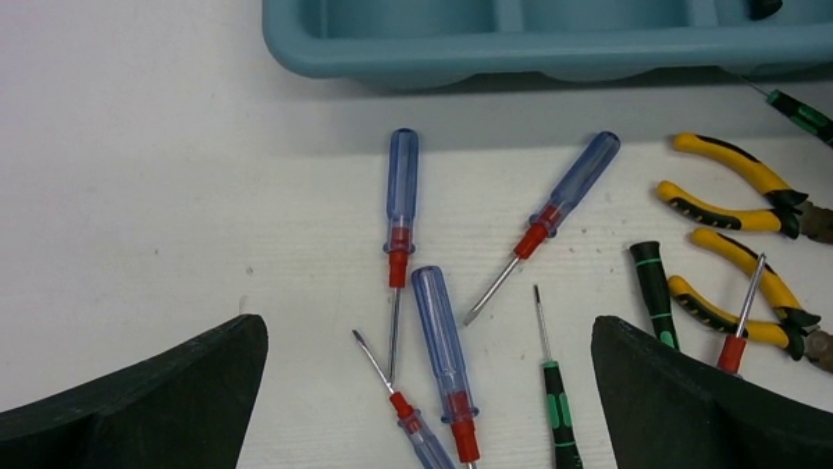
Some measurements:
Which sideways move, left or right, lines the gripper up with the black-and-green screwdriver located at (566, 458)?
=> right
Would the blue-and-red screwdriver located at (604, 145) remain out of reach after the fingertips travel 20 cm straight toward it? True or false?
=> true
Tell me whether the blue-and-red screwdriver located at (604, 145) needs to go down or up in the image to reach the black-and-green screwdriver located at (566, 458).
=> down
